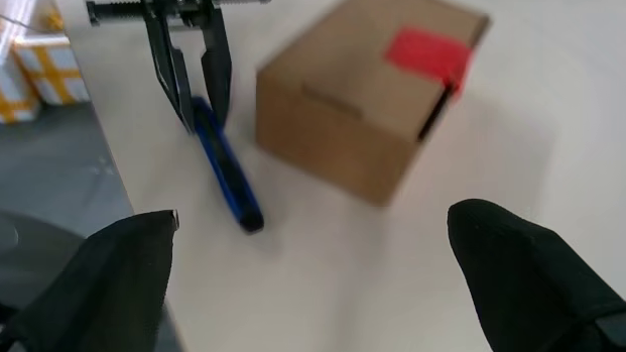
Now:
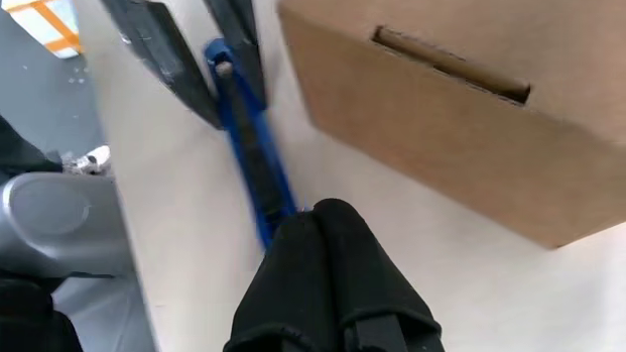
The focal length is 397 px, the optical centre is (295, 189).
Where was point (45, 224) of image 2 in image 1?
out of view
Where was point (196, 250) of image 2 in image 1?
[186, 209]
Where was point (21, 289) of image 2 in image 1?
out of view
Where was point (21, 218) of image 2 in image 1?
out of view
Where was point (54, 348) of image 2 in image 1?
out of view
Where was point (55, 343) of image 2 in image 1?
out of view
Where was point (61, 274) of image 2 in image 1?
out of view
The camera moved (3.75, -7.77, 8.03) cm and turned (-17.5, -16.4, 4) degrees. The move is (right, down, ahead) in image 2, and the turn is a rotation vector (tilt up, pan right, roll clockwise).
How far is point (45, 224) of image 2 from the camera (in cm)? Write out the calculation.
Same point in image 1: out of view, so can't triangulate
Depth by eye ≈ 31.4 cm
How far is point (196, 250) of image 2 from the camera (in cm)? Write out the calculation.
Same point in image 1: (186, 209)
Lens distortion: small
Corrected for the turn = (186, 209) rotated by (17.5, 16.4, -4) degrees = (299, 90)
Shift in y = 90 - 250 = -160 px
Pixels from centre = 90 - 189 = -99 px
Depth = (focal length * move down - pixels from centre * move ahead) / shift = (397 * (-7.77) - (-99) * 8.03) / (-160) = (-3084.69 - (-794.97)) / (-160) = -2289.72 / (-160) = 14.3 cm
